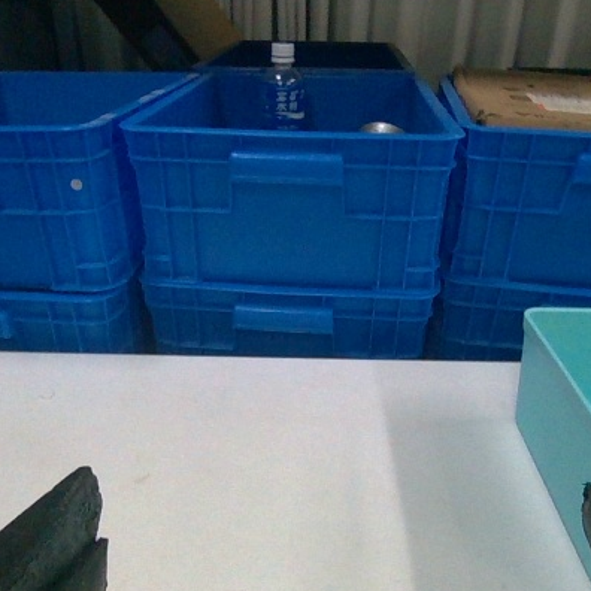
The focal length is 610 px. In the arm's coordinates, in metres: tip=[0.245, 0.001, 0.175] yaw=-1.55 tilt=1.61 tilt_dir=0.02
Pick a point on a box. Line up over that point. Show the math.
Box: pixel (554, 399)
Spot straight below the gripper: below the picture
Gap right in the picture ~ 0.168 m
Gap up in the picture ~ 0.267 m
Picture right, in the arm's axes = (cos(yaw), sin(yaw)) = (cos(-1.55), sin(-1.55)) = (0.021, -1.000)
Picture up, in the arm's axes = (-sin(yaw), cos(yaw)) = (1.000, 0.021)
Move = gap right * picture right + gap up * picture up = 0.168 * (0.021, -1.000) + 0.267 * (1.000, 0.021) = (0.271, -0.162) m
New position = tip + move = (0.245, 0.001) + (0.271, -0.162) = (0.516, -0.161) m
Distance to move = sqrt(0.271**2 + (-0.162)**2) = 0.316 m
Lined up already (within 0.02 m)? 0.316 >= 0.02, so no
